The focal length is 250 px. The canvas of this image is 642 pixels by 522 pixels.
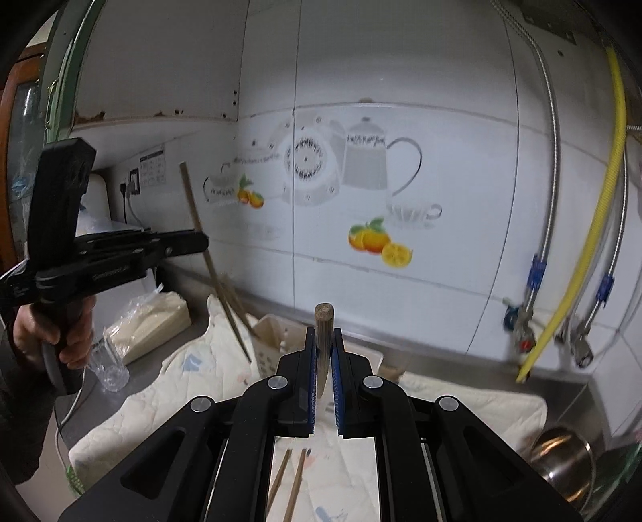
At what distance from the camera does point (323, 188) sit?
1.178 feet

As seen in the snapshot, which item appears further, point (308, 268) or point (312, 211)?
point (308, 268)

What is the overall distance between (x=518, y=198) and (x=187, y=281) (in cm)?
70.9

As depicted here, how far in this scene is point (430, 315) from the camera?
0.36m

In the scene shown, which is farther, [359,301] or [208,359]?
[208,359]

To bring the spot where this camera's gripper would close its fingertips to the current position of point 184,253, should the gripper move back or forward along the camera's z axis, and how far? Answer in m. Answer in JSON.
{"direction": "forward", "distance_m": 0.049}

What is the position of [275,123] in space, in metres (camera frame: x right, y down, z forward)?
(-0.075, -0.245, 0.347)

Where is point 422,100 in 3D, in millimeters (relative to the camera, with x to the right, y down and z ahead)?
(134, -225, 245)

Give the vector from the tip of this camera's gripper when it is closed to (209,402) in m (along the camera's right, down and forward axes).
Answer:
(-0.036, 0.004, -0.066)

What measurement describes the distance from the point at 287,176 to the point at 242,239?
166mm

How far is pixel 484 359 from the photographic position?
0.33m

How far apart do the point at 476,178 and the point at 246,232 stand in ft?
1.32

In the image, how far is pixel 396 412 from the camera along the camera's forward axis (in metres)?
0.06

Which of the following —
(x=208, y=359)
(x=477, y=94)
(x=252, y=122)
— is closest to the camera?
(x=477, y=94)

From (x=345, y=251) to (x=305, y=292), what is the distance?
11.6cm

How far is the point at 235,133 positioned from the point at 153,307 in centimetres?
45.3

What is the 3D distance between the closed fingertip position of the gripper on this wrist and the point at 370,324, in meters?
0.30

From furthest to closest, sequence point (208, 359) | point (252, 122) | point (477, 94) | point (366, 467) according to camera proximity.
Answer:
point (208, 359), point (252, 122), point (366, 467), point (477, 94)

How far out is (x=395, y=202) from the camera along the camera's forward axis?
12.57 inches

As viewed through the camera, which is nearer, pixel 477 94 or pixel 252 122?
pixel 477 94

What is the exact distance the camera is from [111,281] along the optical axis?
0.352 feet

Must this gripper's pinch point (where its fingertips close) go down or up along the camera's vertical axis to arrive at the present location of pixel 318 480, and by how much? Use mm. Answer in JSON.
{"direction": "down", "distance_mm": 257}

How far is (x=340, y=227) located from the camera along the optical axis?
14.62 inches

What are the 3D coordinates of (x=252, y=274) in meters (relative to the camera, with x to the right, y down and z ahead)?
(-0.140, 0.003, 0.496)

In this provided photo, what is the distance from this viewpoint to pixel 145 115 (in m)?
0.22

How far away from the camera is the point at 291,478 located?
25.9 cm

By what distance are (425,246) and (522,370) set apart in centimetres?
28.1
